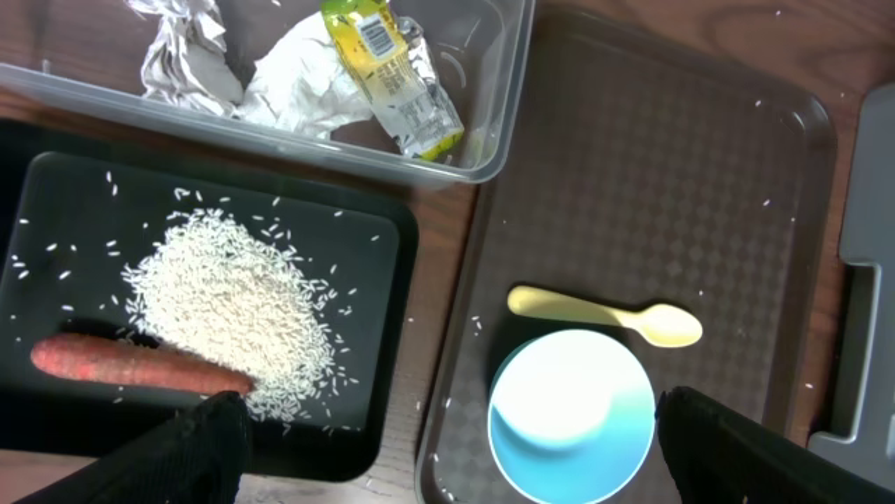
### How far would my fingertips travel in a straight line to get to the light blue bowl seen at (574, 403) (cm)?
Approx. 28.3 cm

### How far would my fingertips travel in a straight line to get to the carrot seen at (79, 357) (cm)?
Approx. 29.8 cm

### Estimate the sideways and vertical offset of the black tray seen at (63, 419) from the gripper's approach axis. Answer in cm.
25.4 cm left; 15.6 cm down

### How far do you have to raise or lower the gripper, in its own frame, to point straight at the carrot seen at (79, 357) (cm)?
11.0 cm down

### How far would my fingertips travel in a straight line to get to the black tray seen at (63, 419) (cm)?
Approx. 33.2 cm

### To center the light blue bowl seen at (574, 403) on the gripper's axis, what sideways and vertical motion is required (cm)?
9.5 cm right; 18.6 cm down

